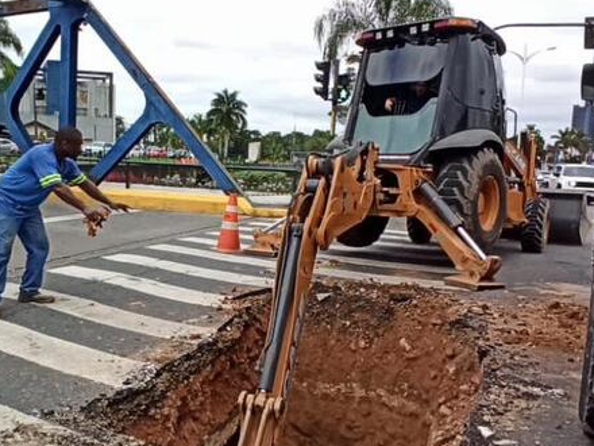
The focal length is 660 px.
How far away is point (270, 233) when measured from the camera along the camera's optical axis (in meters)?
9.12

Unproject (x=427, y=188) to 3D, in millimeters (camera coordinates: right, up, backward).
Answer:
(1314, 355, -7281)

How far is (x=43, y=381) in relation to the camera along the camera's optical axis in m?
3.87

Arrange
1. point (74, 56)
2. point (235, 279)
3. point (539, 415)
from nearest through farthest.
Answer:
point (539, 415), point (235, 279), point (74, 56)

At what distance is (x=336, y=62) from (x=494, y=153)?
2.38 m

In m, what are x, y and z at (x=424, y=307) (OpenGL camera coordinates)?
(1.14, -0.78, -6.39)

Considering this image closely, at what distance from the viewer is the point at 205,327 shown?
17.7ft

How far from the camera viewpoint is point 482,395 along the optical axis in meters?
4.36

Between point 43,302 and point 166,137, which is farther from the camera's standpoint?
point 166,137

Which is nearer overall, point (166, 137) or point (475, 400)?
point (475, 400)

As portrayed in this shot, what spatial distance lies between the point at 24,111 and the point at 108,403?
38.9m

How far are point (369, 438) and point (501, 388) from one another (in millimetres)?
1537

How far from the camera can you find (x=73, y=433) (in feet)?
10.6

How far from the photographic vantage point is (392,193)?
7.00 m

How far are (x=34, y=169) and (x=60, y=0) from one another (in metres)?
9.20

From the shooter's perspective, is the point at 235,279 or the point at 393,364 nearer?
the point at 393,364

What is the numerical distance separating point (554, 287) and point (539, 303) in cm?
111

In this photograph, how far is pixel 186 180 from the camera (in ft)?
60.9

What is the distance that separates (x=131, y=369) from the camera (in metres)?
4.26

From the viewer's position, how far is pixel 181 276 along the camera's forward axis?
288 inches

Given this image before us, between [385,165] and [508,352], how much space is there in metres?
2.45

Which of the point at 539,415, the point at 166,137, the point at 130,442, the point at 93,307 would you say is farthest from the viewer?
the point at 166,137

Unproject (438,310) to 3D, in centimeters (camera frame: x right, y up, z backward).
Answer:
(124, -80, -631)
